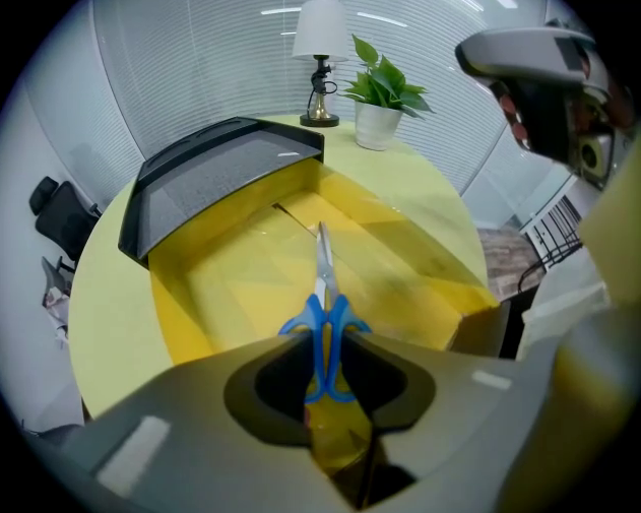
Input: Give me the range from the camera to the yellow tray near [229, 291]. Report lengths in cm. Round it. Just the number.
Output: 12
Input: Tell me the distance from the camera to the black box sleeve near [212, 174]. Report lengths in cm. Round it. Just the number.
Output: 13
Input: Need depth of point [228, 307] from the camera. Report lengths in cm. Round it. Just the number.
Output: 12
